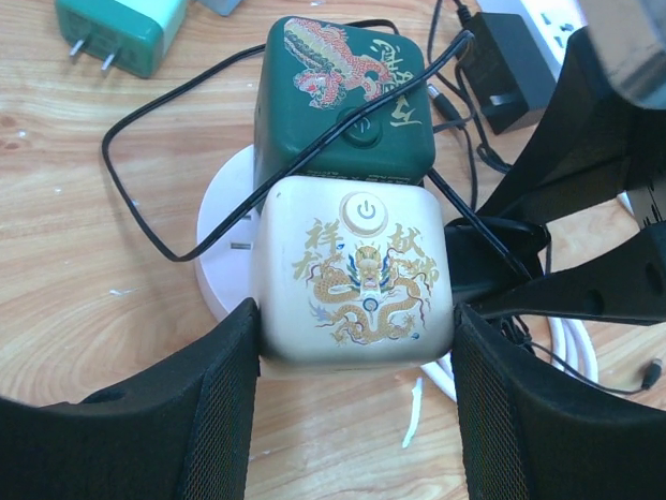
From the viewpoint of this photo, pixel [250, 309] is 138 mm away.
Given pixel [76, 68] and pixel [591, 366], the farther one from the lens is pixel [591, 366].
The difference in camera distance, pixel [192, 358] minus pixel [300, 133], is -44 mm.
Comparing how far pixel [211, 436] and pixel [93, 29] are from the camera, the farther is pixel [93, 29].
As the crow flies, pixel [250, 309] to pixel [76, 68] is 158 mm.
